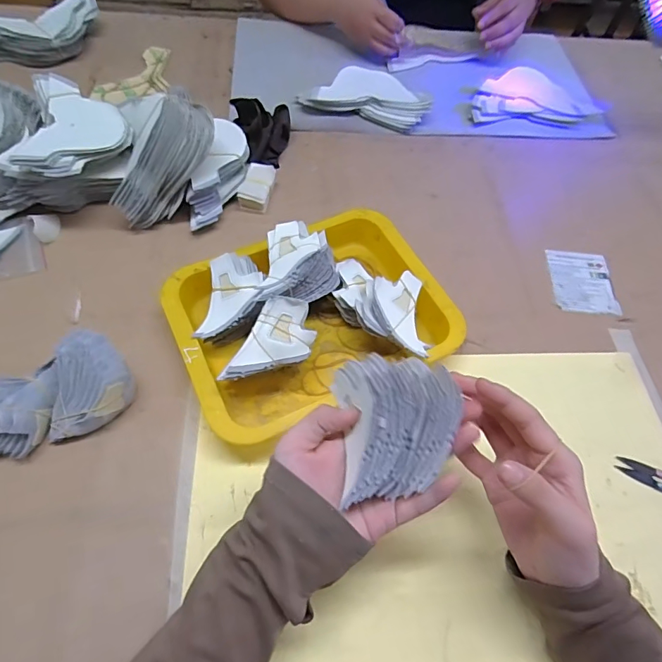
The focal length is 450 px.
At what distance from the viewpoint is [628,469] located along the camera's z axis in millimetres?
410

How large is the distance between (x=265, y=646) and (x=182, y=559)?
0.369ft

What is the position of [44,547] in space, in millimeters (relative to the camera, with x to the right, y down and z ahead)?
(-223, 169, 350)

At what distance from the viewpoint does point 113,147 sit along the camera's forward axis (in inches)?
19.16

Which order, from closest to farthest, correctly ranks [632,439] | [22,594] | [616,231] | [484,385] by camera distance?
[484,385]
[22,594]
[632,439]
[616,231]

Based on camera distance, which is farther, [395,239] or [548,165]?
[548,165]

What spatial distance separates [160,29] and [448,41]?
46.5 cm

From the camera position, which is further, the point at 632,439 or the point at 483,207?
the point at 483,207

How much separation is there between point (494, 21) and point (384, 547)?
740 millimetres

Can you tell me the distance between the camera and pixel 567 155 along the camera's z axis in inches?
24.48

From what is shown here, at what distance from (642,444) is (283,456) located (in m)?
0.352

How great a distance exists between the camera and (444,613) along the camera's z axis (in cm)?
34.7

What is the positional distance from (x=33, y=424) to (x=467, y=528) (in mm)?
369

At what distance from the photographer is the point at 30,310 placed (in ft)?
1.484

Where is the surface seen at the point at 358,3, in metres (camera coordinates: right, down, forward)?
(0.039, -0.470, 0.643)

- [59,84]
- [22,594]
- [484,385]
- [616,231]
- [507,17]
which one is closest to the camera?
[484,385]

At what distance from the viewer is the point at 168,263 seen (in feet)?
1.611

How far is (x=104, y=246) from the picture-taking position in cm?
49.4

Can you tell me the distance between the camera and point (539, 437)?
0.942ft

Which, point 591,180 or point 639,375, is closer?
point 639,375

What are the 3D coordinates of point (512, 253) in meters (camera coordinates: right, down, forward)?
(0.214, -0.091, 0.529)

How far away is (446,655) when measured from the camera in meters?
0.332

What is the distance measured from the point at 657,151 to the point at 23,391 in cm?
83.5
